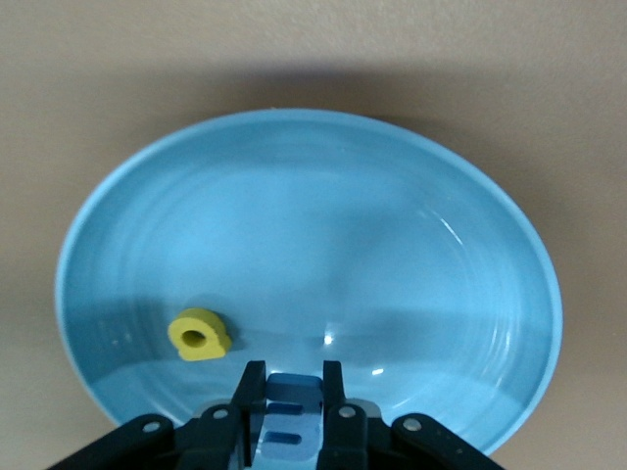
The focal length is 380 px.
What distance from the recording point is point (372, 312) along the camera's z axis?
167mm

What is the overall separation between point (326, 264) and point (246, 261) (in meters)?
0.03

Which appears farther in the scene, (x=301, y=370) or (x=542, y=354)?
(x=301, y=370)

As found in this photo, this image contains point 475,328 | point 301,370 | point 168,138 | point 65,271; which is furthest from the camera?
point 301,370

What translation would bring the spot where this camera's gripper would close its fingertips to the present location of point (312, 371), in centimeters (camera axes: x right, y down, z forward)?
(0.8, 0.2, 2.0)

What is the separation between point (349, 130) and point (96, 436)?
0.23 m

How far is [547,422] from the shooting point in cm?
20.0

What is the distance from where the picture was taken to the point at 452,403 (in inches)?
7.19

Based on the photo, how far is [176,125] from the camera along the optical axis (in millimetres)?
139

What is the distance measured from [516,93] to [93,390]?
8.24 inches

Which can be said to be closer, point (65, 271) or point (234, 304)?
point (65, 271)

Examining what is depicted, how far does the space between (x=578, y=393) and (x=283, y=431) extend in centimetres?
15.0

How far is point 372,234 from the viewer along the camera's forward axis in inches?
5.89

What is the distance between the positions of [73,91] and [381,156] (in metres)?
0.11

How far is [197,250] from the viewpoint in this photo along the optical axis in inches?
6.22

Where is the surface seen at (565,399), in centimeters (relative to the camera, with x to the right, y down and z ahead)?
(12.7, 8.1, 19.1)

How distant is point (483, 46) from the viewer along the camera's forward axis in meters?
0.12

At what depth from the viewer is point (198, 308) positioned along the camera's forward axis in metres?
0.17

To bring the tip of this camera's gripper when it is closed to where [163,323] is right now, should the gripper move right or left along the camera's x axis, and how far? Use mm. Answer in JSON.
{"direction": "left", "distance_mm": 61}

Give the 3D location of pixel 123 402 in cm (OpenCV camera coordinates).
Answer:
(-9.2, 7.8, 18.0)

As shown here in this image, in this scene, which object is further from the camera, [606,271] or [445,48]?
[606,271]

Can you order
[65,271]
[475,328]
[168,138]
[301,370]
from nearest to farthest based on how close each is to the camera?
[168,138]
[65,271]
[475,328]
[301,370]

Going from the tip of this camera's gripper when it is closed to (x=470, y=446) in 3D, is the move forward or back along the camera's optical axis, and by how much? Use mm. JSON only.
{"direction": "back", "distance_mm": 65}

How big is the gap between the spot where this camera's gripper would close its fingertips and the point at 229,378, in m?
0.04

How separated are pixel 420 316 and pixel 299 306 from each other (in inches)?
2.11

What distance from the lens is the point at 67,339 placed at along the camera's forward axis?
15.6 centimetres

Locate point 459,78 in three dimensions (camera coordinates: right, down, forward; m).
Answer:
(0.048, -0.054, 0.127)
